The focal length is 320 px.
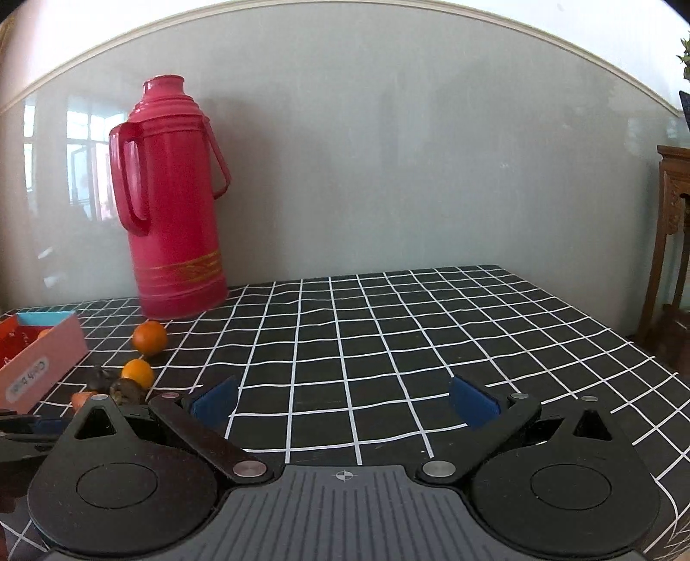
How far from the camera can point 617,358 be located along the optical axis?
0.25 metres

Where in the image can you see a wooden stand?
(673, 241)

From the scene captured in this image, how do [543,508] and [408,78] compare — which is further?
[408,78]

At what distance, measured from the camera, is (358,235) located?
55.6 cm

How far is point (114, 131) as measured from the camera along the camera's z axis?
288 millimetres

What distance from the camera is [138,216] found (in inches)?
13.89

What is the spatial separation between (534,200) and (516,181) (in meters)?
0.06

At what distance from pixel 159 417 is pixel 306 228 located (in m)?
0.50

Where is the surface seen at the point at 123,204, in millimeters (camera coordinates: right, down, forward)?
(-276, -117, 327)

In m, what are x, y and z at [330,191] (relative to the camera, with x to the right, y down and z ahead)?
(-0.020, -0.180, 0.528)

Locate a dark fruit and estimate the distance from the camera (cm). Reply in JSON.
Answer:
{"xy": [127, 391], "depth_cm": 21.7}

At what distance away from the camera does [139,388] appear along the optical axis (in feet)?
0.74

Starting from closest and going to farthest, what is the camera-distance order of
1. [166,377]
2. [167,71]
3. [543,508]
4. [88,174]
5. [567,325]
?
[543,508] → [166,377] → [567,325] → [167,71] → [88,174]

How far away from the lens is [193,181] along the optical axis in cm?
39.0

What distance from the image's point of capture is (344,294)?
47.0 centimetres

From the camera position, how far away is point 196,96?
0.45 metres

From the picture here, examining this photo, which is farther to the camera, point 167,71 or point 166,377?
point 167,71

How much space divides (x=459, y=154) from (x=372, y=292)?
0.31 metres

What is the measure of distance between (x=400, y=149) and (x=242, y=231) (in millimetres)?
309
